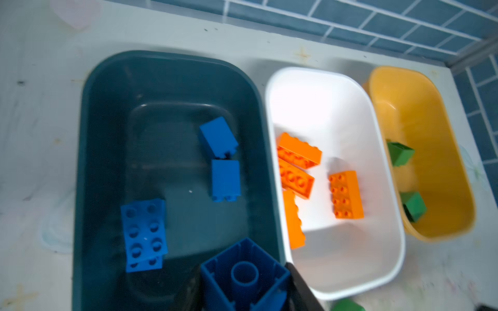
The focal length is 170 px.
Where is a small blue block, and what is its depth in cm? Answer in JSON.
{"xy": [225, 169], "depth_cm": 20.1}
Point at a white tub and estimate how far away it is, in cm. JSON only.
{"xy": [350, 258], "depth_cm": 23.7}
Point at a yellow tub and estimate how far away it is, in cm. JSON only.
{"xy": [414, 122], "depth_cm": 31.1}
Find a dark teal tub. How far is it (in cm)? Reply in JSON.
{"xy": [153, 94], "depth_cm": 21.0}
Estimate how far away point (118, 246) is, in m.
0.18
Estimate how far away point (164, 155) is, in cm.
21.4
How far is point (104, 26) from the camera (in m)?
0.23
